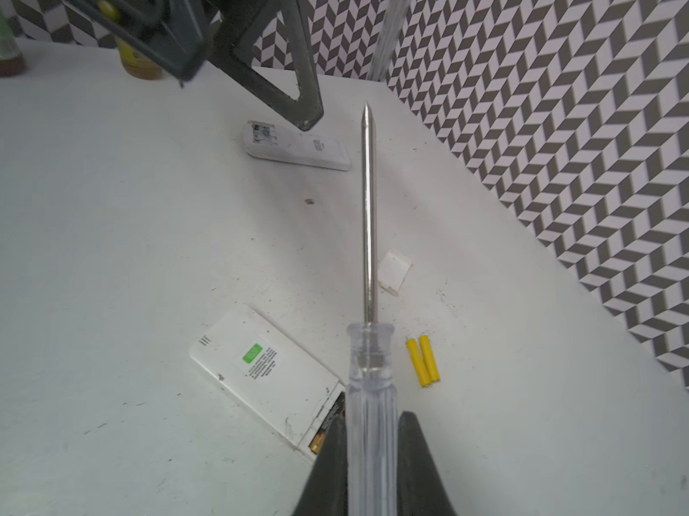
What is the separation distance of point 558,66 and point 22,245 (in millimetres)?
684

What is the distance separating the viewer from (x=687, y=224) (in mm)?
360

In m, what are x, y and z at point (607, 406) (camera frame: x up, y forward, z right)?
(-0.165, 0.312, 0.311)

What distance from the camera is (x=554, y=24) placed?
1.466 ft

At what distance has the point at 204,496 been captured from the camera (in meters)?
0.18

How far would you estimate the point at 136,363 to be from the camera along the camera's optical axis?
0.21 meters

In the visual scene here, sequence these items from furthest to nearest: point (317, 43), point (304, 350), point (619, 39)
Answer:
1. point (317, 43)
2. point (619, 39)
3. point (304, 350)

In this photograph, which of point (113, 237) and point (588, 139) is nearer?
point (113, 237)

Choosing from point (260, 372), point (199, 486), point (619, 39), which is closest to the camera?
point (199, 486)

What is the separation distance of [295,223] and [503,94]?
0.46 m

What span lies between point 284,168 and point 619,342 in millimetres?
544

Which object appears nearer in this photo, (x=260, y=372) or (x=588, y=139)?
(x=260, y=372)

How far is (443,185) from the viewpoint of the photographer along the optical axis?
524mm

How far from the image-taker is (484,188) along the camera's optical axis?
57.7 cm

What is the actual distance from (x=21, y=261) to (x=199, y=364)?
0.503 ft

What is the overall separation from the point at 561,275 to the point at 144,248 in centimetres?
57.9

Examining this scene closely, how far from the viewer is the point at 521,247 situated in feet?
1.57

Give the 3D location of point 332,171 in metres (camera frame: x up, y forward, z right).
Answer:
(0.122, 0.444, -0.014)

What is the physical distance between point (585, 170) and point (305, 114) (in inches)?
19.52

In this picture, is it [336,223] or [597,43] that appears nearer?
[336,223]

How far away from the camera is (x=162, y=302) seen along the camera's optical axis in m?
0.24

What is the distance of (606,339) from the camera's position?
395 mm

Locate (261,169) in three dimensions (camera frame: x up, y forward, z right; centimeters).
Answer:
(10.9, 39.3, -10.6)
